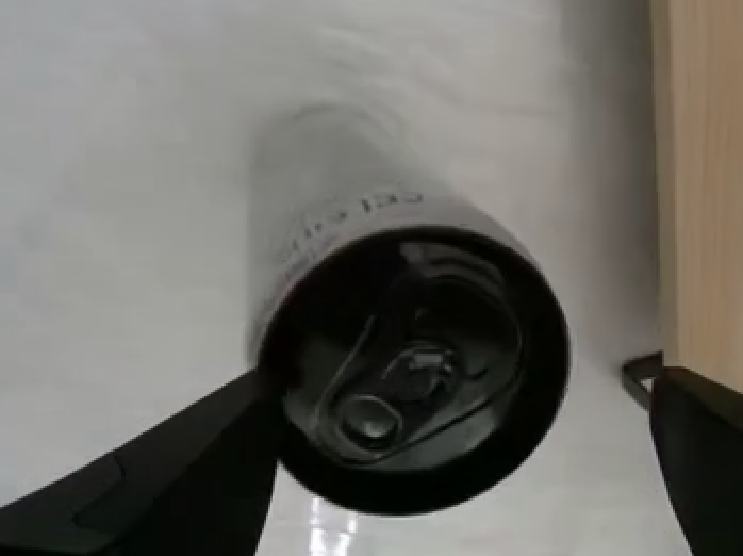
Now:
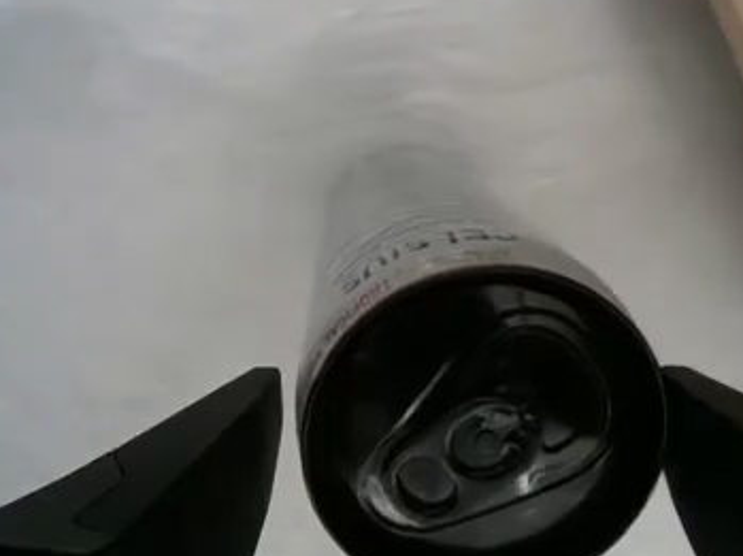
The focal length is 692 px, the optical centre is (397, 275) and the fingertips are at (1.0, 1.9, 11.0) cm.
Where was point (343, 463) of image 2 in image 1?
[295, 407]
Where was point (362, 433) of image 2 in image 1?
[311, 376]
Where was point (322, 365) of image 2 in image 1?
[276, 310]
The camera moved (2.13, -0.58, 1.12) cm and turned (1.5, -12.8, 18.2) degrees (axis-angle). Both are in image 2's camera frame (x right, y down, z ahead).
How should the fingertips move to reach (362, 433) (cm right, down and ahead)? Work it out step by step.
Same point in image 1: (311, 376)
Lens distortion: small
Corrected for the turn = (311, 376) rotated by (-1.5, 12.8, -18.2) degrees = (503, 392)
Parallax in x = 503 − 362 = 141 px
Pixels from centre = 503 − 397 = 106 px
Depth = (focal length × move right − pixels from centre × move ahead) ÷ parallax = (692 × 2.13 − 106 × 1.12) ÷ 141 = (1473.96 − 118.72) ÷ 141 = 1355.24 ÷ 141 = 9.6 cm
Right of the camera = (x − centre x) × depth ÷ focal length = (362 − 397) × 9.6 ÷ 692 = -0.5 cm
Down from the camera = (y − centre y) × depth ÷ focal length = (433 − 275) × 9.6 ÷ 692 = 2.2 cm
From the fingertips = (right, down, depth) − fingertips = (-0.5, 2.2, 9.6) − (1.0, 1.9, 11.0) = (-1.5, 0.3, -1.4) cm
Between the fingers? yes
